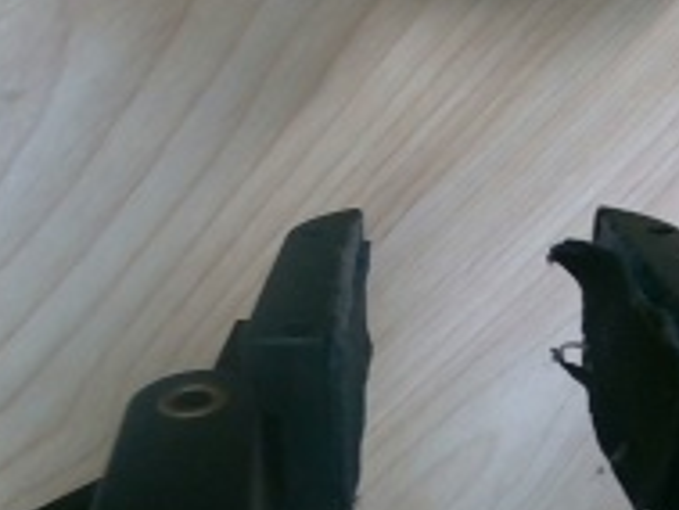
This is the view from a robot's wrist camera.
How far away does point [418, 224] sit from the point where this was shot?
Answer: 17.1 cm
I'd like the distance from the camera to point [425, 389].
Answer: 16.7 cm
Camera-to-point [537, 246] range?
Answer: 17.2 cm
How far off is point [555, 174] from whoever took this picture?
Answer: 17.5 cm
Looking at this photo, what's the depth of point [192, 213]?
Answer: 16.8 cm
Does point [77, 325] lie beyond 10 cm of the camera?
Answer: Yes
